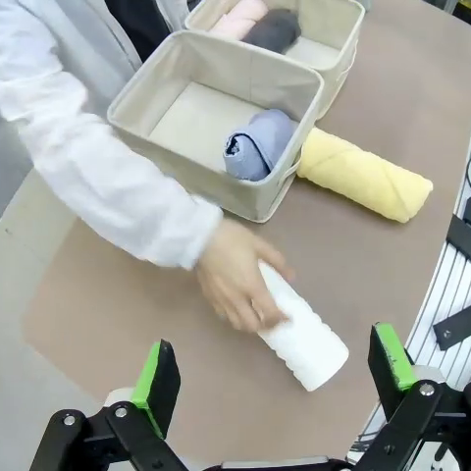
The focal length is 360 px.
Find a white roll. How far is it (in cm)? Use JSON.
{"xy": [313, 352], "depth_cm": 44.2}
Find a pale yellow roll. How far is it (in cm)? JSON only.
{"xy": [393, 191], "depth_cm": 50.7}
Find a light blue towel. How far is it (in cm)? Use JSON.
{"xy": [254, 147], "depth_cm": 44.0}
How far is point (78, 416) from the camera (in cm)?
9.3
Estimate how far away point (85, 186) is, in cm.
39.2
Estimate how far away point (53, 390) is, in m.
1.31
